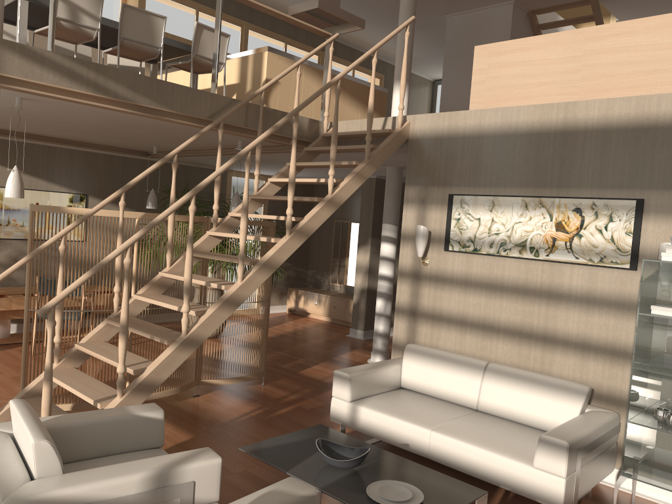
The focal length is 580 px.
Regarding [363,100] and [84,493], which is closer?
[84,493]

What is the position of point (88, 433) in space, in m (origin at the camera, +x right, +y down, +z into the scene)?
(-1.26, 0.92, 2.95)

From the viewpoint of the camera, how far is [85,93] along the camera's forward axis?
4.19 metres

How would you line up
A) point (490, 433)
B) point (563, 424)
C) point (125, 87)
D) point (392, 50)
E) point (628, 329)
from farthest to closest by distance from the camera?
point (392, 50), point (125, 87), point (628, 329), point (490, 433), point (563, 424)

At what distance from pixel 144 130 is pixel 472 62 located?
17.4 feet

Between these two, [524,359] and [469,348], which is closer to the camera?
[524,359]

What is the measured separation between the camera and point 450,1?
28.5ft

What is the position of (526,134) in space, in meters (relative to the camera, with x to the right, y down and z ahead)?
(1.48, -0.91, 4.53)

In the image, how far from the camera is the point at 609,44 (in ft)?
14.1

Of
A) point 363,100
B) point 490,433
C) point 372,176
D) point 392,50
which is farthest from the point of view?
point 392,50

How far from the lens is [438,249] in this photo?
199 inches

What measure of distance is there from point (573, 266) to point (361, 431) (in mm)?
1960

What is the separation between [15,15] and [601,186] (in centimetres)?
539

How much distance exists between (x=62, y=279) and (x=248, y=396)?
2094mm

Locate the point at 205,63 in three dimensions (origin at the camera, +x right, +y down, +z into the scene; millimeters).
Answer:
(-1301, -1875, 5785)

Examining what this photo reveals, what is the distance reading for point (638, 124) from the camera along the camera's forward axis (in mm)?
3983

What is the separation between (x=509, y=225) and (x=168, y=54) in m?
4.21

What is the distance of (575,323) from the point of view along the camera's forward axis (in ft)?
14.0

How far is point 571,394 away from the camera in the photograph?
382 cm

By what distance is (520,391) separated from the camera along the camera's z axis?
403 cm

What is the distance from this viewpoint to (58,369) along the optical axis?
408cm

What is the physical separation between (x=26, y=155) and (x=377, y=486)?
623 centimetres

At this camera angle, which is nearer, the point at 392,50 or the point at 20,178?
the point at 20,178
